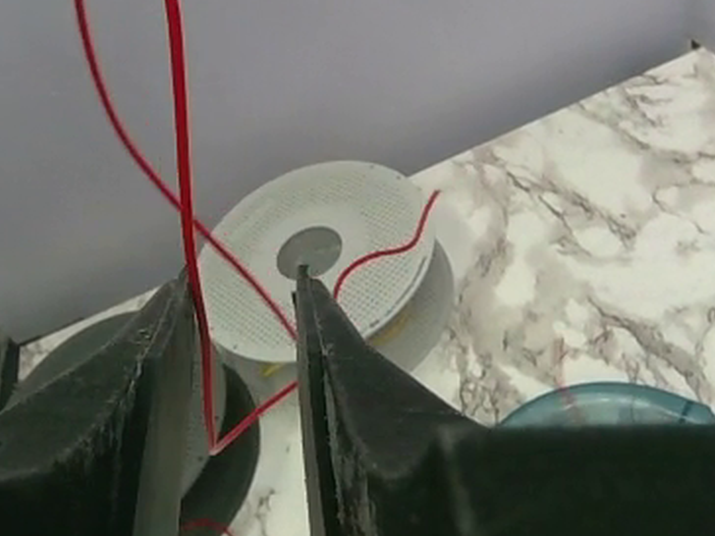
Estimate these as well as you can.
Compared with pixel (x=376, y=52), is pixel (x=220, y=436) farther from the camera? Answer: no
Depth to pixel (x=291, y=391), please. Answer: Estimated at 61.1 cm.
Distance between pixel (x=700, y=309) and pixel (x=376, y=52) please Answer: Estimated: 32.5 cm.
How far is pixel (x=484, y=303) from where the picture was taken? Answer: 61.2 cm from the camera.
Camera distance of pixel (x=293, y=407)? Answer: Its depth is about 60.4 cm.
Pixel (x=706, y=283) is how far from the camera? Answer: Roughly 56.7 cm.
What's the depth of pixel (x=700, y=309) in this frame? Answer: I'd say 55.7 cm.
